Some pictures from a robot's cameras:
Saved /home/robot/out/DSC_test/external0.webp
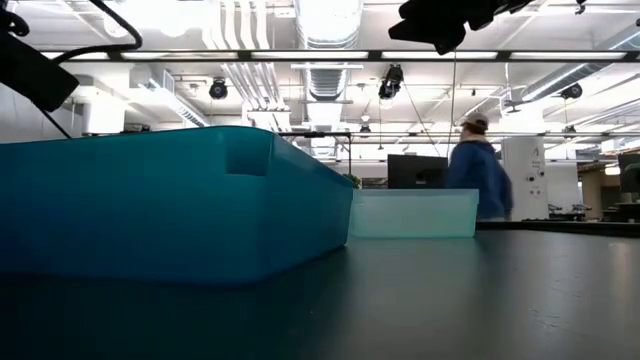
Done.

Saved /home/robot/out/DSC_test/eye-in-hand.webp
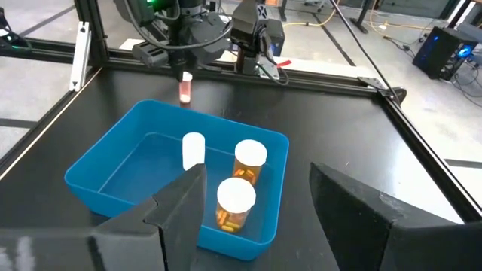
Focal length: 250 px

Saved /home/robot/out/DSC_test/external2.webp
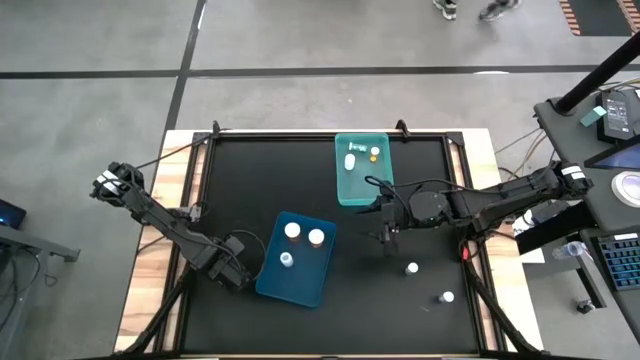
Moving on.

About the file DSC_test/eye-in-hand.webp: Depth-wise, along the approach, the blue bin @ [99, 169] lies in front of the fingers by 20 cm.
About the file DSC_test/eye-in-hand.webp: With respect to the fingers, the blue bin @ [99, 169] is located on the left.
